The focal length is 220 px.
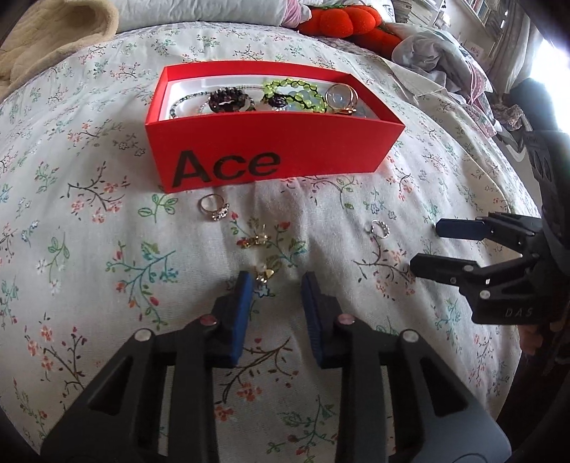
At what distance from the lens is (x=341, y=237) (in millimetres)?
139

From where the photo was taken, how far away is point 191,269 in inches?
4.52

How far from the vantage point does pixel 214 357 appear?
0.206 feet

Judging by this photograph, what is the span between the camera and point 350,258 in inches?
5.17

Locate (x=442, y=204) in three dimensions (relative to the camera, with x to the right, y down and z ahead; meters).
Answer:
(0.189, -0.023, 0.194)

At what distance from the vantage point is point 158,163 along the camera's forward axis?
0.368 ft

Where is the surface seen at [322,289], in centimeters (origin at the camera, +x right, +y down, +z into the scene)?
(2.6, 3.6, 11.7)

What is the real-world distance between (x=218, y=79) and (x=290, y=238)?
0.141 metres

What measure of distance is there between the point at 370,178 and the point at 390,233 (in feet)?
0.172

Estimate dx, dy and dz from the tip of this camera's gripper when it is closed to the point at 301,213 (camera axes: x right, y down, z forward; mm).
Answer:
(17, -42, 10)

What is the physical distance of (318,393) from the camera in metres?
0.088

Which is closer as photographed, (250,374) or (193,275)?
(250,374)

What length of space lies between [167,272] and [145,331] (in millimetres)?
49

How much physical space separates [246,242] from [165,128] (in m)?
0.080

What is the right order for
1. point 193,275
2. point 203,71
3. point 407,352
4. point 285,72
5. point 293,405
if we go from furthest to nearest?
point 285,72
point 203,71
point 193,275
point 293,405
point 407,352

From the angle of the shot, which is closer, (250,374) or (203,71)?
(250,374)

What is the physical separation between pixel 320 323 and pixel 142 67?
42.2cm

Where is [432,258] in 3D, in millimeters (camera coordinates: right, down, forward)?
(109, 23, 122)

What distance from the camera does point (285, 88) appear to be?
151mm

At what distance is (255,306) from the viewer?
112 millimetres

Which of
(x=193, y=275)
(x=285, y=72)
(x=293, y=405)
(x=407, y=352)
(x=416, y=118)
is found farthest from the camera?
(x=416, y=118)

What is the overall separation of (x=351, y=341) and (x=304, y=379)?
4.9 centimetres

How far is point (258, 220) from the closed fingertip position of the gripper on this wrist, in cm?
4.0

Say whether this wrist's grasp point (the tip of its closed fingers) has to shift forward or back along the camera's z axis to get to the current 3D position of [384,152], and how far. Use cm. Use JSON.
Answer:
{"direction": "forward", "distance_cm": 3.2}

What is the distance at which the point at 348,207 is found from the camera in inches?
6.01

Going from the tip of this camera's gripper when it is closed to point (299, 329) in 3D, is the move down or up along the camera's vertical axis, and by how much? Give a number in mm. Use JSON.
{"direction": "down", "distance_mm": 22}

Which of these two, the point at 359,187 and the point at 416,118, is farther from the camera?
the point at 416,118
